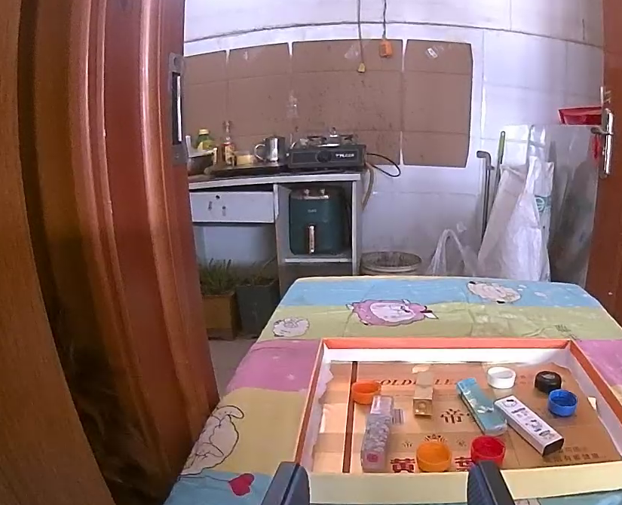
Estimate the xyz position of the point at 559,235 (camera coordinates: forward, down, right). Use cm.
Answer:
(171.7, -10.6, 100.9)

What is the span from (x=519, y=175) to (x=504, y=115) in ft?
2.08

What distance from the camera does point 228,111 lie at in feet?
7.79

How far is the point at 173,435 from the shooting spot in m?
0.38

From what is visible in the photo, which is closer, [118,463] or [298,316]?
[118,463]

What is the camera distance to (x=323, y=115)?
7.543 feet

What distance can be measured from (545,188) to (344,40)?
1.26 m

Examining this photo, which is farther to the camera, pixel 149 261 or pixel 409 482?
pixel 149 261

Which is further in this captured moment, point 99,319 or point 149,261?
point 149,261

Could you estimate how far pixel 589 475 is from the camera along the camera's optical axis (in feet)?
0.91

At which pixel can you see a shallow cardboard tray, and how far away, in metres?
(577,481), 0.279 metres

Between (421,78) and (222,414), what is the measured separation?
2126 millimetres

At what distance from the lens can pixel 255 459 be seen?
368mm

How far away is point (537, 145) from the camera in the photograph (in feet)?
7.00

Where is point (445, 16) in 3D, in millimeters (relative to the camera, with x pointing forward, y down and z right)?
(2079, -1240, 611)

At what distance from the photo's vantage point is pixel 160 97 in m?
0.36

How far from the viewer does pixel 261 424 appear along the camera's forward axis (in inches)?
16.41

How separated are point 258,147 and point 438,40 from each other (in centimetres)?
104.8
